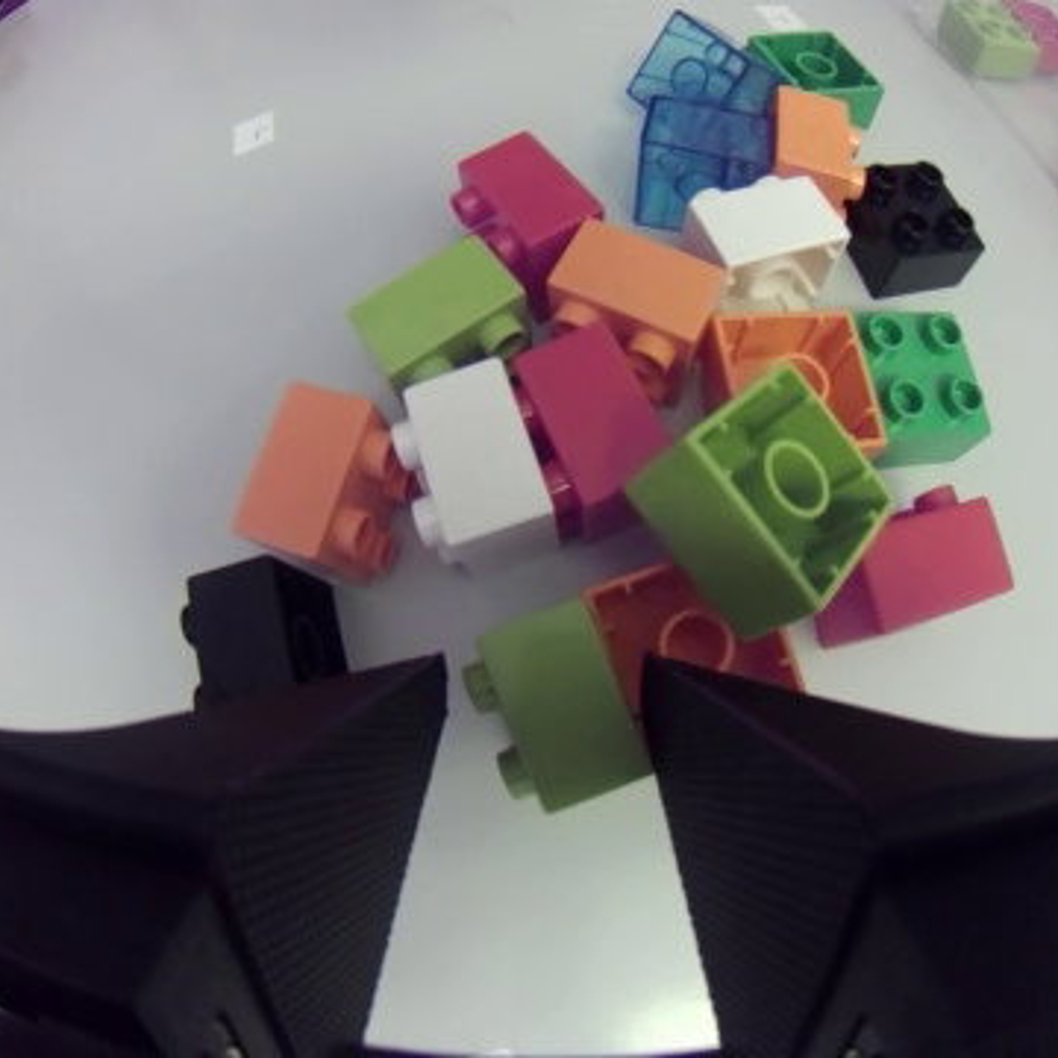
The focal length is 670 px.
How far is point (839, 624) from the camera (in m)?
0.121
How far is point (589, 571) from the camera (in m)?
0.140
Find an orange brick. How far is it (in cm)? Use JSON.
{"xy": [327, 486], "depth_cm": 11.6}
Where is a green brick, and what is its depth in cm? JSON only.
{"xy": [765, 501], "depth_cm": 9.7}
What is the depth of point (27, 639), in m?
0.141
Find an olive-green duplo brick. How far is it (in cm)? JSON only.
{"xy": [542, 677], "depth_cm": 10.5}
